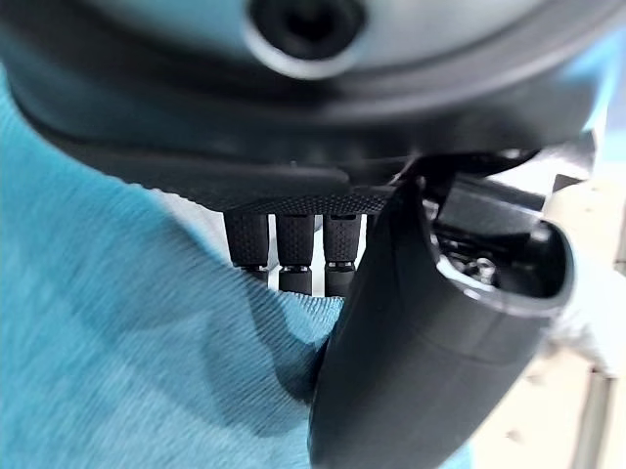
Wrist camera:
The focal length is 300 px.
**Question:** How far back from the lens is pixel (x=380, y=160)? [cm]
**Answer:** 6.1

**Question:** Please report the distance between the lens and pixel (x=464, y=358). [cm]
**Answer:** 6.3

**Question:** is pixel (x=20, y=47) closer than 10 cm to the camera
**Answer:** yep

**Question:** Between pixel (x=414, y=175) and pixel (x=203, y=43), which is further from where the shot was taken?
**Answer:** pixel (x=414, y=175)

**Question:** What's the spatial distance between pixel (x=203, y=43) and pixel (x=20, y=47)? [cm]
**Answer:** 2.8

